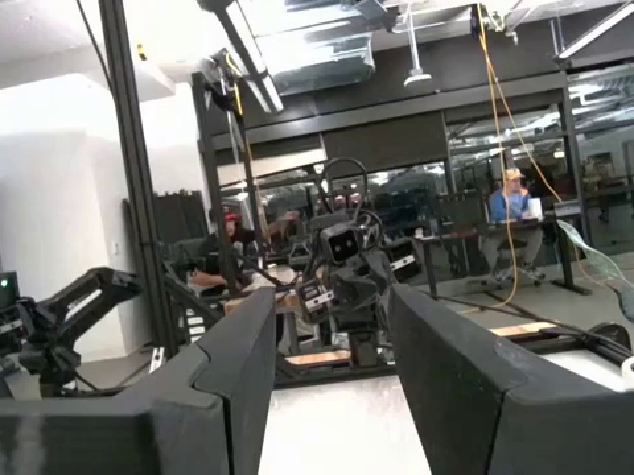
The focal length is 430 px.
depth to the spot at pixel (281, 90): 4.49 m
depth at the spot at pixel (457, 20): 4.23 m
the spot at pixel (85, 66) or the spot at pixel (153, 375) farther away: The spot at pixel (85, 66)
farther item, the spot at pixel (583, 317) vs the spot at pixel (194, 61): The spot at pixel (194, 61)
camera-to-spot at pixel (448, 443) distance: 0.08 m
